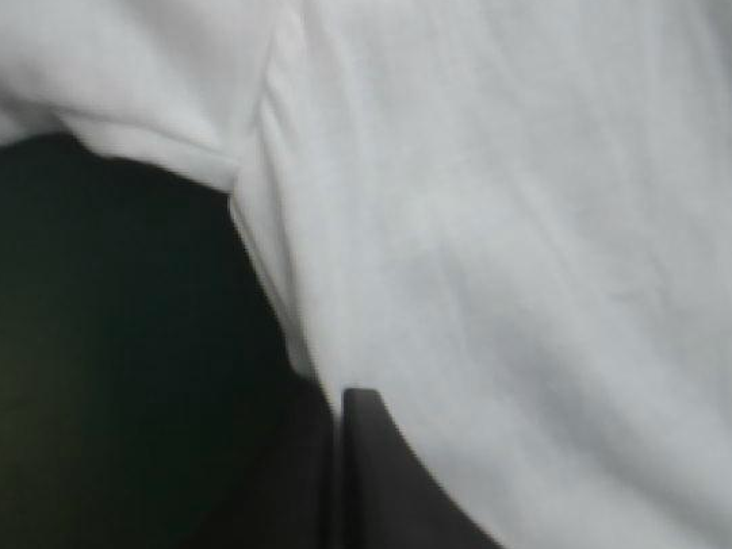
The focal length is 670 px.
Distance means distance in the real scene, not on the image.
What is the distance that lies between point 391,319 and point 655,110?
0.07 m

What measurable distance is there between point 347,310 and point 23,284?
0.220 ft

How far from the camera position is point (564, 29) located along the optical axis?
144 mm

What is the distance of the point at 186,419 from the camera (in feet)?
0.47

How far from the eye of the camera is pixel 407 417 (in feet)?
0.44

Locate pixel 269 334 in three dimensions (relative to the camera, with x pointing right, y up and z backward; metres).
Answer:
(-0.021, -0.013, -0.143)

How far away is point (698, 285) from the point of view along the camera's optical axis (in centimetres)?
14.8

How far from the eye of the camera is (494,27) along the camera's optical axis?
0.14 meters

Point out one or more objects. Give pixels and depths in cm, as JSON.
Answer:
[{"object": "dark cover", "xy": [71, 363], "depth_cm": 13.9}, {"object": "T-shirt", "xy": [518, 242], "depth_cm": 14.0}]

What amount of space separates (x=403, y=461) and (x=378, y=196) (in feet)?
0.20

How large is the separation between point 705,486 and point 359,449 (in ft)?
0.29

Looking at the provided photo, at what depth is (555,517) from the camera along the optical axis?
14.0cm

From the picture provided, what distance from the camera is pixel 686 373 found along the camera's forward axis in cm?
14.7

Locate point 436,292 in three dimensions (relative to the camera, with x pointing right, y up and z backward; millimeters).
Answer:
(14, -4, -137)

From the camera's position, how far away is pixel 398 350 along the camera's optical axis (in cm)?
13.4
